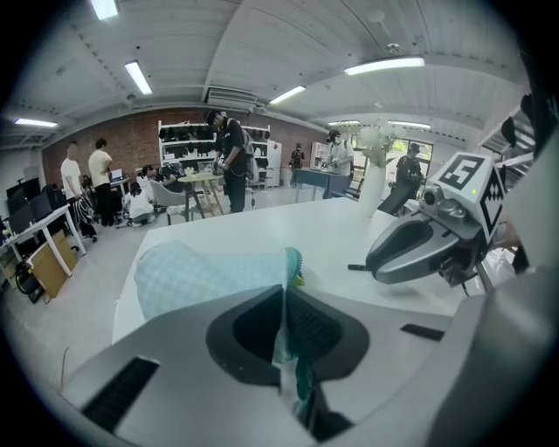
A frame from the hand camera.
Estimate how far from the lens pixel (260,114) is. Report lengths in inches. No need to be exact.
136 in

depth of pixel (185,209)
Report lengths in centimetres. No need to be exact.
116 cm

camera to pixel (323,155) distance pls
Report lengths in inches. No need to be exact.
210 in

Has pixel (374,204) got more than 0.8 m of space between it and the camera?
no

